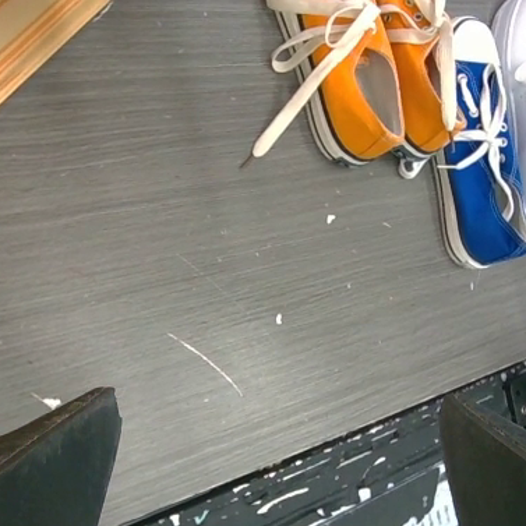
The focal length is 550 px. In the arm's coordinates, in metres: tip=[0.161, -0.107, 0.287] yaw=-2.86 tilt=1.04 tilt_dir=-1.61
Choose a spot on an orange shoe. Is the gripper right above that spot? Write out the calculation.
Orange shoe: at (417, 24)
Where the gripper would land: (98, 386)
Error right in the picture ≈ 0.241 m
Error up in the picture ≈ 0.314 m
Picture right, in the arm's axes = (cos(yaw), sin(yaw)) = (cos(-2.86), sin(-2.86)) = (-0.961, -0.278)
Picture up, in the arm's axes = (-sin(yaw), cos(yaw)) = (0.278, -0.961)
Move = error right × picture right + error up × picture up = 0.241 × (-0.961, -0.278) + 0.314 × (0.278, -0.961) = (-0.144, -0.369) m
Target = tip + move = (0.161, -0.107) + (-0.144, -0.369) = (0.017, -0.476) m
Length of the move = √((-0.144)² + (-0.369)²) = 0.396 m
Lined up (within 0.02 m)? 0.396 ≥ 0.02, so no
